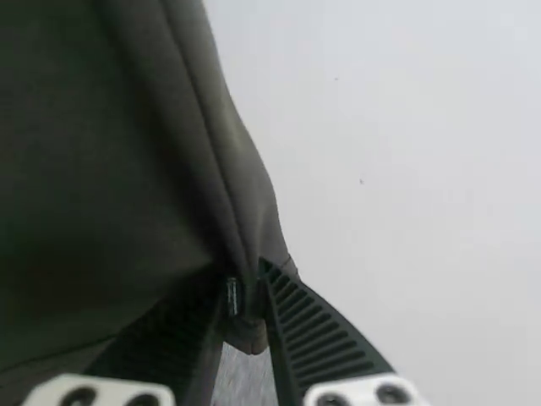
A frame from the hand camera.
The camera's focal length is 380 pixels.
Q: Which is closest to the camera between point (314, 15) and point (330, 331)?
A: point (330, 331)
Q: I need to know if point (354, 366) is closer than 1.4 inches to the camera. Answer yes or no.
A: no
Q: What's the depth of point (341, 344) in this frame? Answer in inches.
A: 3.6 inches
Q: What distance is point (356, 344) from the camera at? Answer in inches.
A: 3.6 inches
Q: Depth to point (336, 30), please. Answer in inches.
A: 13.4 inches
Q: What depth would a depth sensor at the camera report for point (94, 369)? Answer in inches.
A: 3.1 inches
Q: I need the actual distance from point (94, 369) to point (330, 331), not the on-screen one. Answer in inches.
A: 2.1 inches
